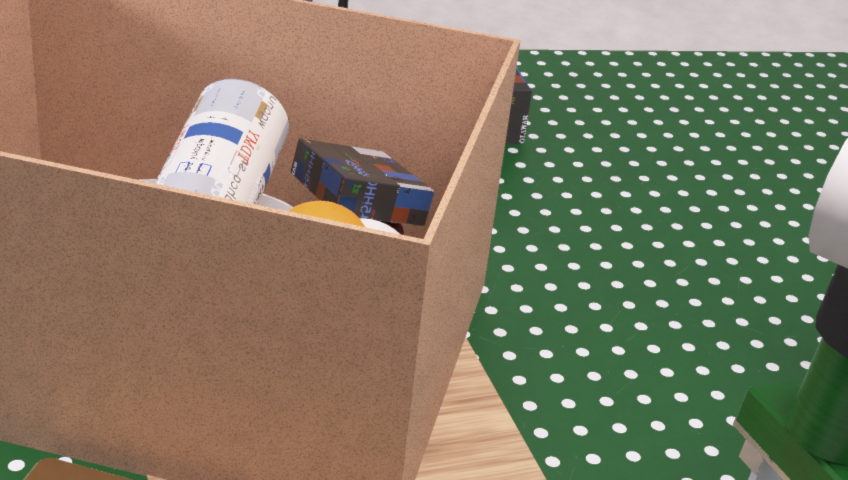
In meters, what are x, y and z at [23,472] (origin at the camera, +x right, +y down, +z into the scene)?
(-0.258, 0.150, 0.795)

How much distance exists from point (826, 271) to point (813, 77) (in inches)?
17.42

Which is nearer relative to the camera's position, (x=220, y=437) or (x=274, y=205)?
(x=220, y=437)

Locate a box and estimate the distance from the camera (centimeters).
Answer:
[362,182], 85.3 centimeters

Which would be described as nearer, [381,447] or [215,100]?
[381,447]

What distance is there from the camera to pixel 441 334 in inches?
31.48

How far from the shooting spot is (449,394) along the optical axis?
901 millimetres

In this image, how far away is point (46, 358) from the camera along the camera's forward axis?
0.77 metres

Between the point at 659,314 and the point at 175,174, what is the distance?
43.8 cm

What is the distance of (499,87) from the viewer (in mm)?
838

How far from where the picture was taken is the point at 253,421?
75.6 centimetres

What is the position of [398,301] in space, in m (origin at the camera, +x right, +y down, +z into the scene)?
(-0.014, 0.034, 0.685)

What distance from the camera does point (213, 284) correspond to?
709 millimetres

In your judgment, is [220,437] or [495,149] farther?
[495,149]

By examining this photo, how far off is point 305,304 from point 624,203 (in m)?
0.54

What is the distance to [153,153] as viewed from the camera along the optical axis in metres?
1.03

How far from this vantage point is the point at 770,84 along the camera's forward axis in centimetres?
143.6

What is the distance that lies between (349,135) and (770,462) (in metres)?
0.46
